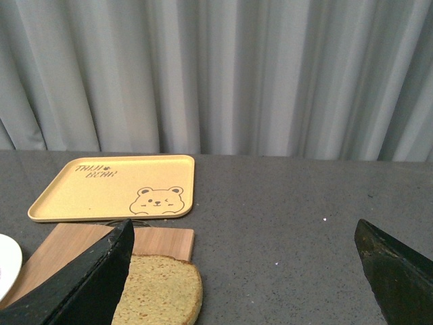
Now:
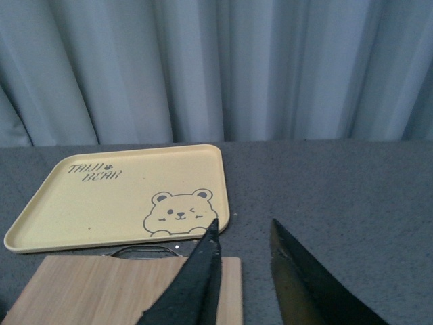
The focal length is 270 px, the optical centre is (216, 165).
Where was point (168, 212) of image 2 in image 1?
[149, 200]
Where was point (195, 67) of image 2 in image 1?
[177, 96]
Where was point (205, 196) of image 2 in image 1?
[177, 191]
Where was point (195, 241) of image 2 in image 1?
[165, 220]
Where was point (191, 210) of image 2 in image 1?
[166, 200]
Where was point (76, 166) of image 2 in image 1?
[82, 166]
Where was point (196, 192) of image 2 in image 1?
[171, 188]
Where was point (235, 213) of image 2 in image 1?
[197, 204]
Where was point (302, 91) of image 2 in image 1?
[261, 118]
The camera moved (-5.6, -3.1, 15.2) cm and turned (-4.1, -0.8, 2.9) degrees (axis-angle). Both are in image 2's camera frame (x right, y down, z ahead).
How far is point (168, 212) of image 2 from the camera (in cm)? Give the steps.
Same point in image 1: (149, 200)
Lens distortion: small
Without the rotation = (149, 200) rotated by (4.1, 0.8, -2.9) degrees = (155, 184)
Disparity in y = 184 - 212 = -28 px
Pixels from centre = 184 - 165 = 19 px
Depth = (focal length × move down - pixels from centre × move ahead) / disparity = (270 × (-3.1) - 19 × 15.2) / (-28) = (-837 - 288.8) / (-28) = -1125.8 / (-28) = 40.2 cm
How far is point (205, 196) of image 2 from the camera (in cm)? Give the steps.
Same point in image 1: (177, 191)
Lens distortion: small
Without the rotation = (177, 191) rotated by (4.1, 0.8, -2.9) degrees = (182, 173)
Disparity in x = 182 - 205 = -23 px
Pixels from centre = 182 - 216 = -34 px
Depth = (focal length × move right - pixels from centre × move ahead) / disparity = (270 × (-5.6) - (-34) × 15.2) / (-23) = (-1512 - (-516.8)) / (-23) = -995.2 / (-23) = 43.3 cm
